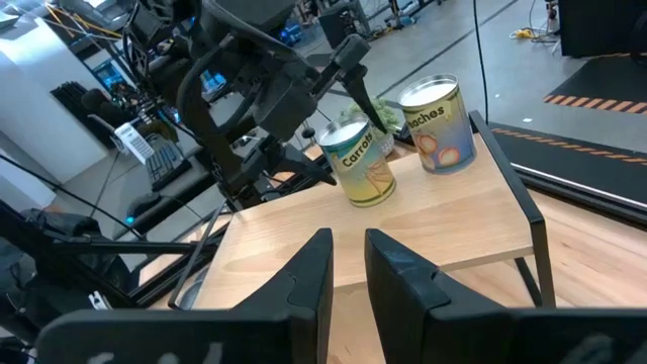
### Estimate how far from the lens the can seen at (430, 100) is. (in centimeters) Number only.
34.2

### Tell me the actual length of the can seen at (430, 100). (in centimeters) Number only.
11.5

